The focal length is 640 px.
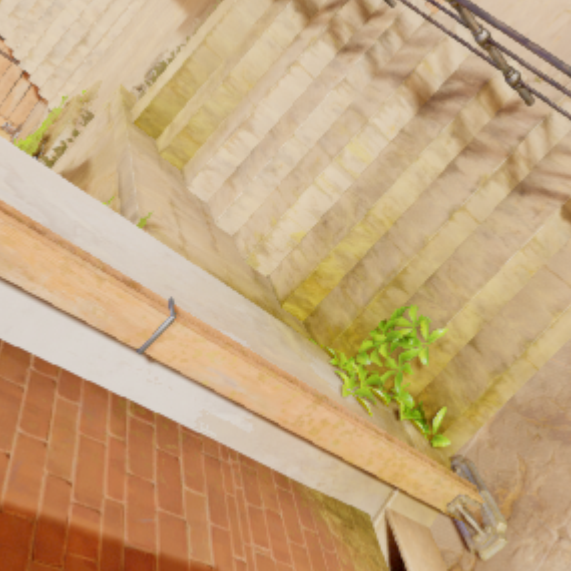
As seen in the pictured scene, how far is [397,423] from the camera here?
3.88 meters

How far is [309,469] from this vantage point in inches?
133

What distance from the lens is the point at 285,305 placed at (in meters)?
4.75

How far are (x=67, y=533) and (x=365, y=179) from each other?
338 centimetres

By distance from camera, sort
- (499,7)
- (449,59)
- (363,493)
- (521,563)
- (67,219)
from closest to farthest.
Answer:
(67,219), (521,563), (363,493), (449,59), (499,7)

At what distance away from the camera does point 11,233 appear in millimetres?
2268

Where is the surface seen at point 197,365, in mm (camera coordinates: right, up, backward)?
(-336, -327, -2682)

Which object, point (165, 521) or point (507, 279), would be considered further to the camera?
point (507, 279)

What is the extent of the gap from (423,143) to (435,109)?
0.33 m

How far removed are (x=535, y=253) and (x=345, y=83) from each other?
213cm

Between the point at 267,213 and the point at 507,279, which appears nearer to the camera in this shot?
the point at 507,279

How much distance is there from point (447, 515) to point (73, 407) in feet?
7.58

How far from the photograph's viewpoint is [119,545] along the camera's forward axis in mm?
2251

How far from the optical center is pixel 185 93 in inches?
245

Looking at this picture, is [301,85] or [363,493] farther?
[301,85]

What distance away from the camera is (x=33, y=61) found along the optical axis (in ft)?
44.0

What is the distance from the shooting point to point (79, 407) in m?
2.64

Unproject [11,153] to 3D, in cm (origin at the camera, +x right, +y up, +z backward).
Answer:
(-113, 56, -293)

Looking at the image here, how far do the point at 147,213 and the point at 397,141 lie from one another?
1887 millimetres

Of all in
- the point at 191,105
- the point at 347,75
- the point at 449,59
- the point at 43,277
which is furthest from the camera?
the point at 191,105

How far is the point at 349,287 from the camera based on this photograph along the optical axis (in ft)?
15.2

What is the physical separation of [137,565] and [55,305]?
945 millimetres

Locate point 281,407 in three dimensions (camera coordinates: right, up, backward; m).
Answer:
(0.00, -0.55, -2.89)
